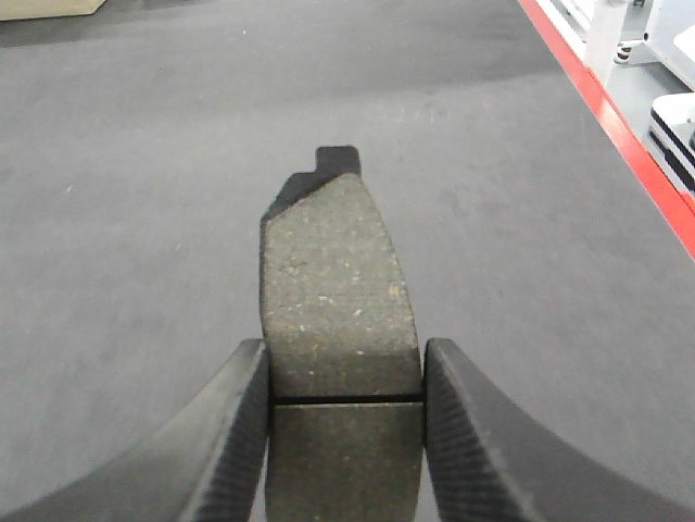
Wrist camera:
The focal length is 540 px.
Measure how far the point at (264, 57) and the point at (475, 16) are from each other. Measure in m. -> 0.339
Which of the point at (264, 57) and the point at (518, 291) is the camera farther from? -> point at (264, 57)
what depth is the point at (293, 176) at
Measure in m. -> 0.146
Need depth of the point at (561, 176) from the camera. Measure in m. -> 0.551
